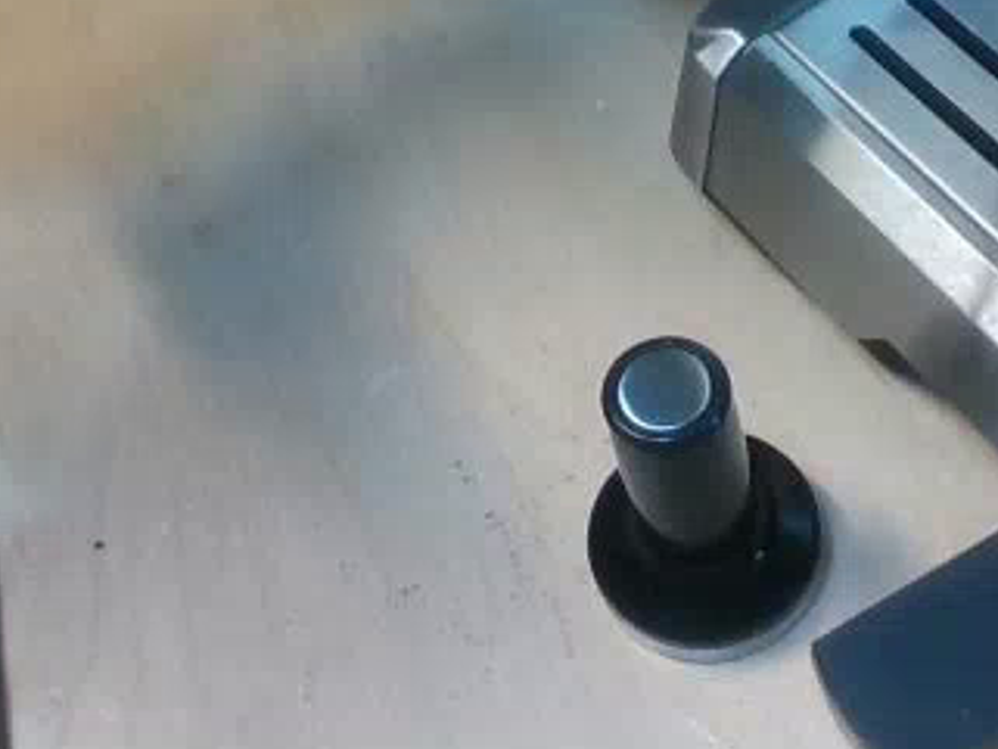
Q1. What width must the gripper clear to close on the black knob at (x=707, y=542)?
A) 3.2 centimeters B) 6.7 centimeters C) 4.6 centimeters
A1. C)

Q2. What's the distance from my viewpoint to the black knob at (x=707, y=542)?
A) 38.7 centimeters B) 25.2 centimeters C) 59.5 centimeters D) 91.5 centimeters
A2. A)

